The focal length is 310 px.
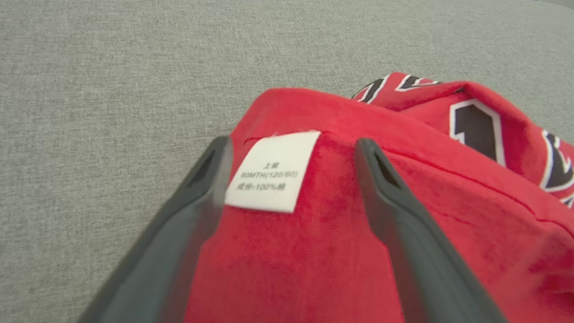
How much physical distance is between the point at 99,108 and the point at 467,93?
185mm

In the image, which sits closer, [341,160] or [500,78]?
[341,160]

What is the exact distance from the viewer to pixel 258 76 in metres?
0.200

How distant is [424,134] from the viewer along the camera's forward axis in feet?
0.380

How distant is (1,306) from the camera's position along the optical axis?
0.124 meters

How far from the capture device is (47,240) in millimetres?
136

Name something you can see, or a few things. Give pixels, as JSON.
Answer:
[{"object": "white care label", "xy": [271, 171]}]

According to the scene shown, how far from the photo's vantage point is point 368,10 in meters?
0.272

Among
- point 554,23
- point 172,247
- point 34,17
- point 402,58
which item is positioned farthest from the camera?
point 554,23

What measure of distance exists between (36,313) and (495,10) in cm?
48.0

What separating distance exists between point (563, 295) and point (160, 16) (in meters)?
0.288

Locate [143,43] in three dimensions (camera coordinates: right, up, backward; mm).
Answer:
(-93, 76, -190)

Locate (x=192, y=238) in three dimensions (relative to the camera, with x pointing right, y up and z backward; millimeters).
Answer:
(-22, -18, -75)

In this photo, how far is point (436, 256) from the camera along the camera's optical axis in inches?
2.61

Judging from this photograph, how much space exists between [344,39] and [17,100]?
22.0cm

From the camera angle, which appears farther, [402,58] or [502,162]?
[402,58]

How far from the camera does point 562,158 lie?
5.08 inches

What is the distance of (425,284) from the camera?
6.3cm
